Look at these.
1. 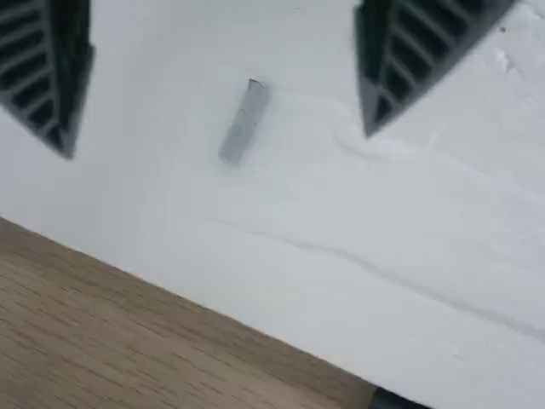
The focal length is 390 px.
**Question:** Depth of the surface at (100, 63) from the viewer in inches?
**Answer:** The camera is 8.7 inches from the surface at (100, 63).

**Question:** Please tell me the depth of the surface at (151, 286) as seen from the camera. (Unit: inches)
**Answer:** Somewhere near 8.9 inches.

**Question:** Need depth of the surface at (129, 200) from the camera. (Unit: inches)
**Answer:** It's about 8.8 inches away.

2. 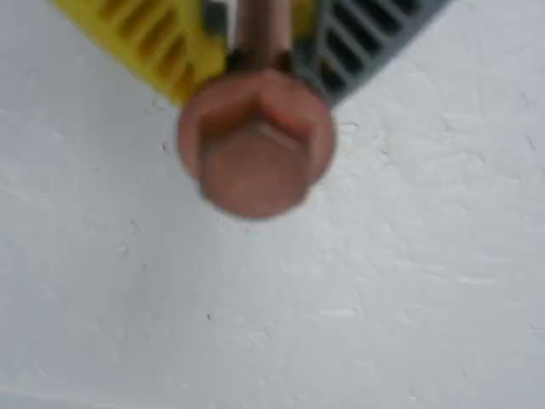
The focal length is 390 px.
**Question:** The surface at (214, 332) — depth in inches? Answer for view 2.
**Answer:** About 9.2 inches from the camera.

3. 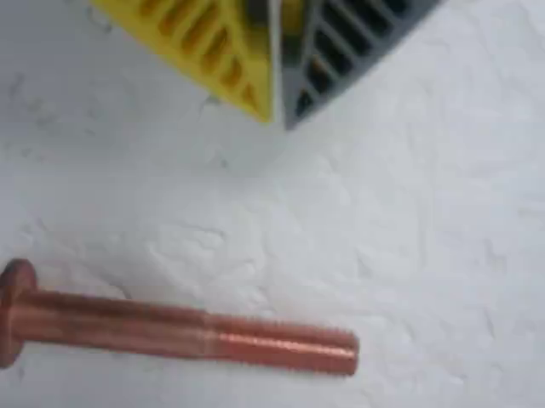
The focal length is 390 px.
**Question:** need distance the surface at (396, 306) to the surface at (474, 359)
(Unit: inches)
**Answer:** Somewhere around 1.2 inches.

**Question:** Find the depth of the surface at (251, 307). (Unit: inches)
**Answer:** Somewhere near 5.0 inches.

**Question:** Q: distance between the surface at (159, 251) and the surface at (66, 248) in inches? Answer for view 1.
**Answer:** 2.1 inches or so.

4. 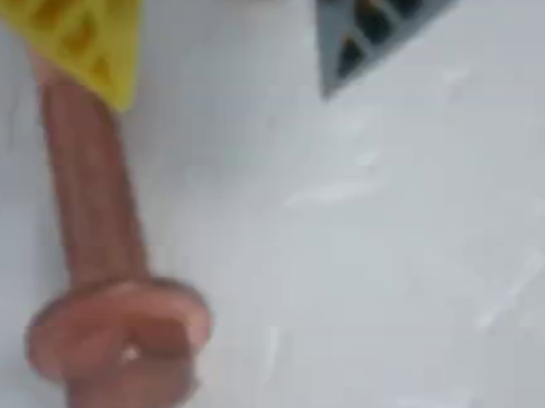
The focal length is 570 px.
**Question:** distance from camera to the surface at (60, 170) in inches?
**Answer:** It's about 5.1 inches away.

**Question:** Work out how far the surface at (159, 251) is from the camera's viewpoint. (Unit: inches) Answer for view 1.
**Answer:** 8.9 inches, roughly.

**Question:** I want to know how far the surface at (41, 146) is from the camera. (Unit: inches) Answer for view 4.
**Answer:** Roughly 5.7 inches.

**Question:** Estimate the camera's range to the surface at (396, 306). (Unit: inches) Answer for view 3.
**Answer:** Approximately 5.1 inches.

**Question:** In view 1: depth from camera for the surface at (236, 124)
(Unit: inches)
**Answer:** The depth is 8.9 inches.

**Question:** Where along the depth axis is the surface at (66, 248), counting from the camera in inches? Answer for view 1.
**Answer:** Somewhere near 8.8 inches.

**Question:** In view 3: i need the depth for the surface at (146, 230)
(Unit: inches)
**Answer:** Approximately 5.0 inches.

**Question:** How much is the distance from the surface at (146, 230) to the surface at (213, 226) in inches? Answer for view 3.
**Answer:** Close to 0.8 inches.

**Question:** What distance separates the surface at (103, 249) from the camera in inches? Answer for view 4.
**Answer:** I'd estimate 4.9 inches.

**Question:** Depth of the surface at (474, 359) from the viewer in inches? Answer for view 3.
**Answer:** Its depth is about 5.0 inches.

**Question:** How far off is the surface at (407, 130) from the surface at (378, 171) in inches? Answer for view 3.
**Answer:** Around 0.7 inches.

